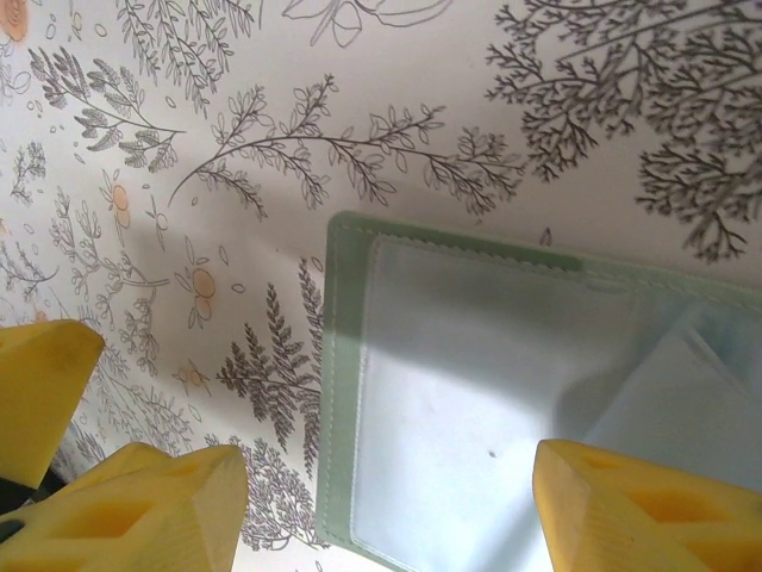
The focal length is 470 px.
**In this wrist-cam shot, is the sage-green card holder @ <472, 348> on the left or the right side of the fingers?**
right

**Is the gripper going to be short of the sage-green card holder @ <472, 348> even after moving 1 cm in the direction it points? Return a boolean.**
True

